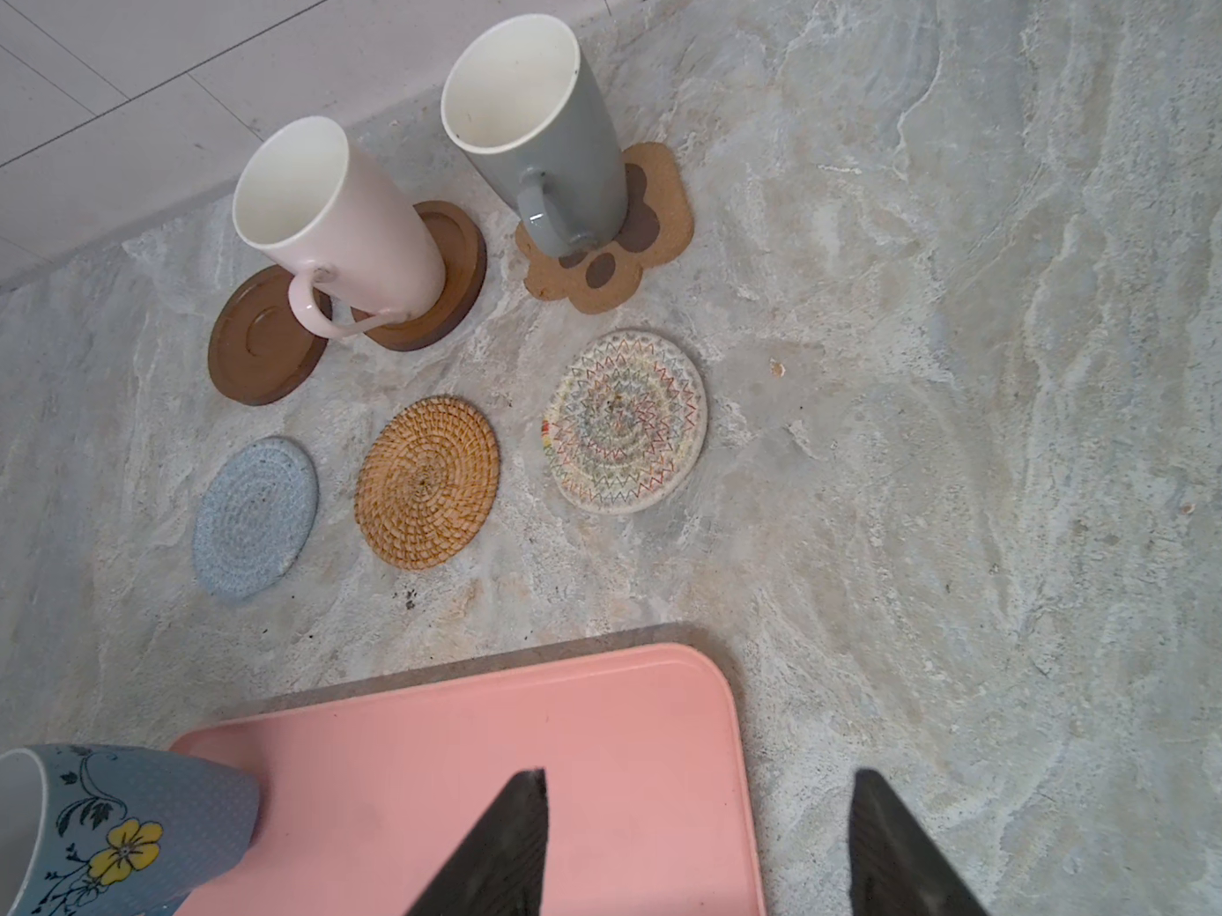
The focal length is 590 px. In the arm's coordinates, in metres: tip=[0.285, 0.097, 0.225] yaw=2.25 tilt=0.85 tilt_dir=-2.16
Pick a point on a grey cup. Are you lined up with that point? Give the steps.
Grey cup: pixel (546, 124)
Spot straight below the gripper: (813, 726)
Offset right in the picture ≈ -0.097 m
Offset up in the picture ≈ 0.260 m
Picture right, in the arm's axes = (cos(yaw), sin(yaw)) = (cos(2.25), sin(2.25)) = (-0.628, 0.778)
Picture up, in the arm's axes = (-sin(yaw), cos(yaw)) = (-0.778, -0.628)
Move = offset right · picture right + offset up · picture up = -0.097 · (-0.628, 0.778) + 0.260 · (-0.778, -0.628) = (-0.141, -0.239) m
New position = tip + move = (0.285, 0.097) + (-0.141, -0.239) = (0.144, -0.142) m
Length of the move = √((-0.141)² + (-0.239)²) = 0.277 m
Lined up (within 0.02 m)? 0.277 ≥ 0.02, so no
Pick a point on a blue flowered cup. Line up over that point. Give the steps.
Blue flowered cup: pixel (88, 832)
Spot straight below the gripper: (813, 726)
Offset right in the picture ≈ -0.314 m
Offset up in the picture ≈ -0.041 m
Picture right, in the arm's axes = (cos(yaw), sin(yaw)) = (cos(2.25), sin(2.25)) = (-0.628, 0.778)
Picture up, in the arm's axes = (-sin(yaw), cos(yaw)) = (-0.778, -0.628)
Move = offset right · picture right + offset up · picture up = -0.314 · (-0.628, 0.778) + (-0.041) · (-0.778, -0.628) = (0.229, -0.219) m
New position = tip + move = (0.285, 0.097) + (0.229, -0.219) = (0.514, -0.122) m
Length of the move = √(0.229² + (-0.219)²) = 0.317 m
Lined up before the move (within 0.02 m)? 0.317 ≥ 0.02, so no
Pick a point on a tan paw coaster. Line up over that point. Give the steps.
Tan paw coaster: pixel (593, 278)
Spot straight below the gripper: (813, 726)
Offset right in the picture ≈ -0.121 m
Offset up in the picture ≈ 0.252 m
Picture right, in the arm's axes = (cos(yaw), sin(yaw)) = (cos(2.25), sin(2.25)) = (-0.628, 0.778)
Picture up, in the arm's axes = (-sin(yaw), cos(yaw)) = (-0.778, -0.628)
Move = offset right · picture right + offset up · picture up = -0.121 · (-0.628, 0.778) + 0.252 · (-0.778, -0.628) = (-0.120, -0.252) m
New position = tip + move = (0.285, 0.097) + (-0.120, -0.252) = (0.165, -0.155) m
Length of the move = √((-0.120)² + (-0.252)²) = 0.279 m
Lined up before the move (within 0.02 m)? 0.279 ≥ 0.02, so no
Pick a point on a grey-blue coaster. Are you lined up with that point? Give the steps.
Grey-blue coaster: pixel (258, 506)
Spot straight below the gripper: (813, 726)
Offset right in the picture ≈ -0.375 m
Offset up in the picture ≈ 0.131 m
Picture right, in the arm's axes = (cos(yaw), sin(yaw)) = (cos(2.25), sin(2.25)) = (-0.628, 0.778)
Picture up, in the arm's axes = (-sin(yaw), cos(yaw)) = (-0.778, -0.628)
Move = offset right · picture right + offset up · picture up = -0.375 · (-0.628, 0.778) + 0.131 · (-0.778, -0.628) = (0.134, -0.374) m
New position = tip + move = (0.285, 0.097) + (0.134, -0.374) = (0.419, -0.277) m
Length of the move = √(0.134² + (-0.374)²) = 0.397 m
Lined up (within 0.02 m)? 0.397 ≥ 0.02, so no
